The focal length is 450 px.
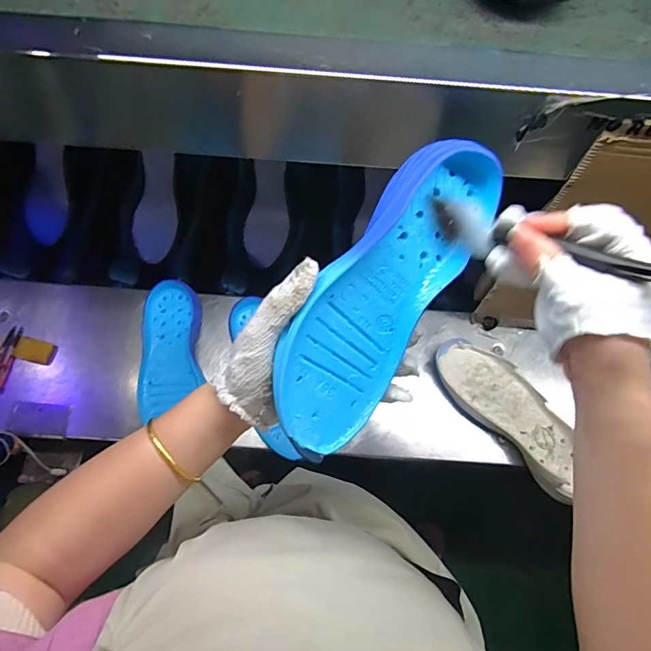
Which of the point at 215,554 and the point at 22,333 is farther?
the point at 22,333

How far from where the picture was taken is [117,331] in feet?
2.403

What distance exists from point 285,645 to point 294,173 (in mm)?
769

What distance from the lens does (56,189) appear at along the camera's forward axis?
2.657 feet

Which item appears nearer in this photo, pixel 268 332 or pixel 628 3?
pixel 268 332

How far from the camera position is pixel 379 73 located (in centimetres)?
33.7

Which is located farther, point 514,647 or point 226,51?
point 514,647

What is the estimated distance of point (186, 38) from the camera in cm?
35.1

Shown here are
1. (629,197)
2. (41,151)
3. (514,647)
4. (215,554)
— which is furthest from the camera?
(514,647)

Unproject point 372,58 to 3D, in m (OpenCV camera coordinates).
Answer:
(0.035, -0.201, 0.340)

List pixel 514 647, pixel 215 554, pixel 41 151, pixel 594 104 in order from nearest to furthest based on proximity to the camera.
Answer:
pixel 215 554 → pixel 594 104 → pixel 41 151 → pixel 514 647

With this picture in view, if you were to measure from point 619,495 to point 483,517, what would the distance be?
3.641 ft

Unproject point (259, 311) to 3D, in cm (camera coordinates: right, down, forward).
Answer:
(-4.5, -1.0, 31.3)

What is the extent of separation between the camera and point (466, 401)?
0.655 meters

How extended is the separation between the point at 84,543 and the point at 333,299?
240 mm

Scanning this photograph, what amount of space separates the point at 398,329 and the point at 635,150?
0.257 m

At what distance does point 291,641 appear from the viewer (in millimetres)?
227

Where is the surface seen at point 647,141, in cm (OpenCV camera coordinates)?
(26.5, -15.1, 36.6)

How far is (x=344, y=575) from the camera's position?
0.292 metres

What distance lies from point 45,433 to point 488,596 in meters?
1.156

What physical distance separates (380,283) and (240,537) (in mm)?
207

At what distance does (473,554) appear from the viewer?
1247 mm

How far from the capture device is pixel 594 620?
0.284m
